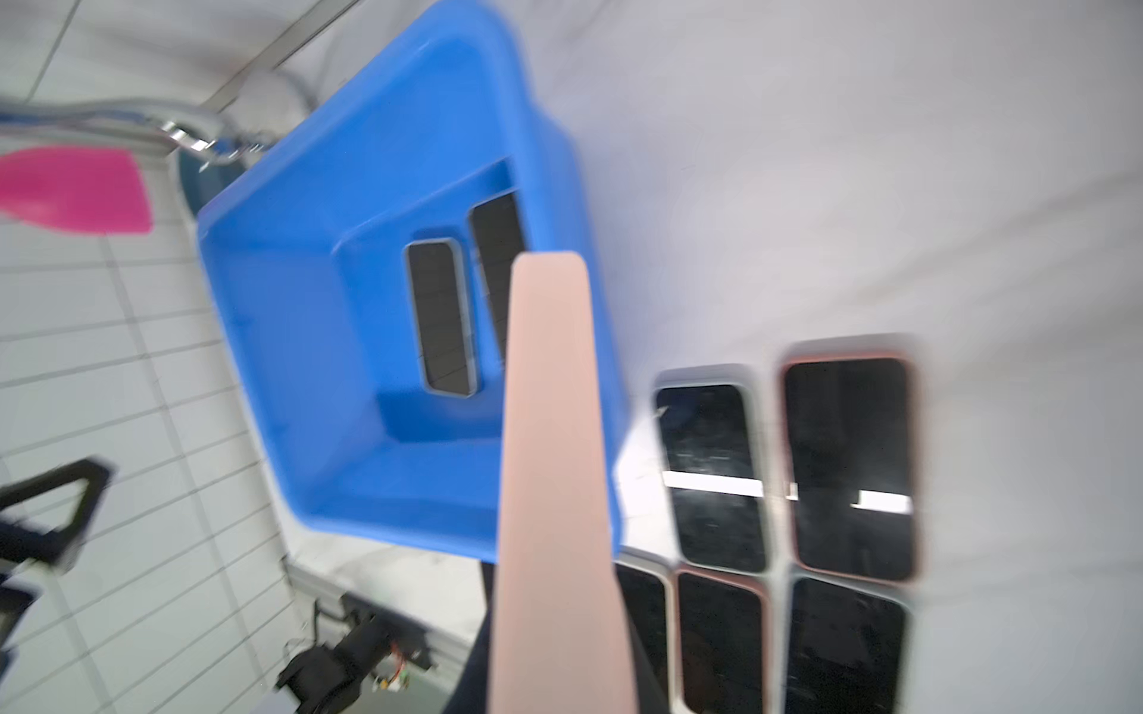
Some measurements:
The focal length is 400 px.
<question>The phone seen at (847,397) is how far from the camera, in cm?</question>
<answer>25 centimetres</answer>
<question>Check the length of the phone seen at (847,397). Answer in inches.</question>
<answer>6 inches</answer>
